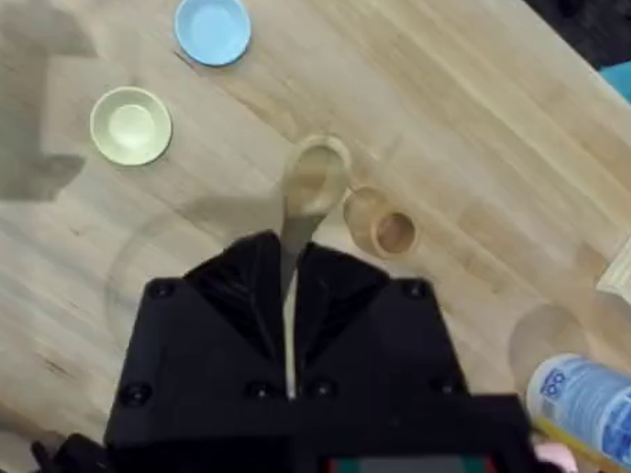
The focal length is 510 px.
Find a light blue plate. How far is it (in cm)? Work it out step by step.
Position in the image: (212, 21)
Endpoints: (175, 27), (250, 27)
Apparent size = 250 - 175 = 75 px
Actual size ≈ 7.8 cm
Depth = focal length × actual size / apparent size = 510 × 7.8 / 75 = 53.0 cm
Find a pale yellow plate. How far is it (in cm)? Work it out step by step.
Position in the image: (129, 114)
Endpoints: (90, 126), (171, 126)
Apparent size = 171 - 90 = 81 px
Actual size ≈ 7.9 cm
Depth = focal length × actual size / apparent size = 510 × 7.9 / 81 = 49.7 cm
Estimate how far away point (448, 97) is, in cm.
60.4
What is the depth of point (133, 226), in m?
0.531
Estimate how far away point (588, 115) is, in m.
0.649
